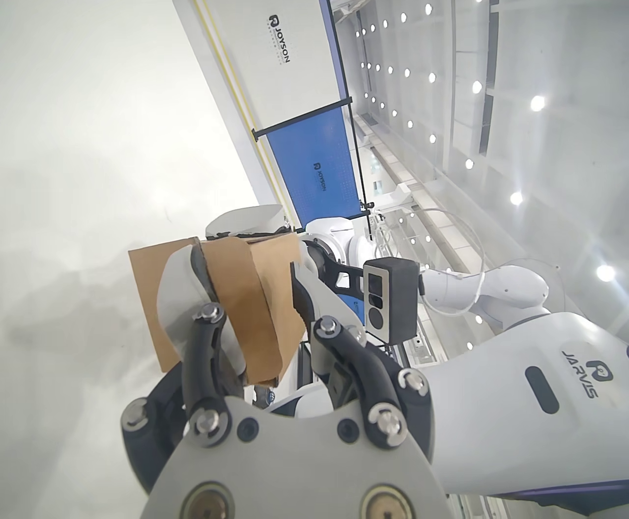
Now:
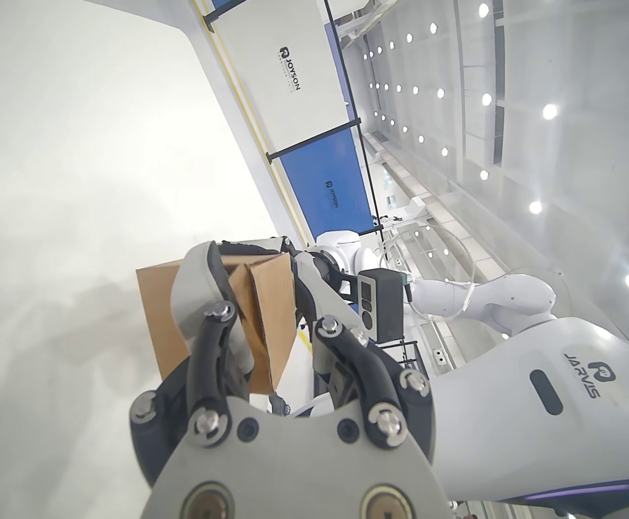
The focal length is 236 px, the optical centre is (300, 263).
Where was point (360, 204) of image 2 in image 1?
[348, 188]
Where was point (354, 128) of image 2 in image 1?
[344, 107]
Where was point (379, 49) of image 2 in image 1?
[372, 27]
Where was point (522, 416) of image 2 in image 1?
[517, 413]
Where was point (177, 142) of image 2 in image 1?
[149, 103]
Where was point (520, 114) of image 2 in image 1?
[508, 104]
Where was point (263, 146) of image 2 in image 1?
[249, 122]
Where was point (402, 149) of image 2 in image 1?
[391, 133]
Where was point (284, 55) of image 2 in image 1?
[273, 23]
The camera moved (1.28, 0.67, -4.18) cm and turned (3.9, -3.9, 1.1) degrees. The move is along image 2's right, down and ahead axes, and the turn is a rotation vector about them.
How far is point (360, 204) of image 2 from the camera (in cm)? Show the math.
Same point in image 1: (348, 188)
Lens distortion: small
Corrected for the turn = (348, 188) rotated by (-3.9, 3.9, -1.1) degrees = (363, 203)
Shift in x = 363 − 360 = 3 px, too small to triangulate
Depth by eye ≈ 315.8 cm
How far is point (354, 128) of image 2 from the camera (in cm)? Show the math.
Same point in image 1: (344, 107)
Lens distortion: small
Corrected for the turn = (344, 107) rotated by (-3.9, 3.9, -1.1) degrees = (356, 126)
Shift in x = 356 − 354 = 2 px, too small to triangulate
Depth by eye ≈ 259.1 cm
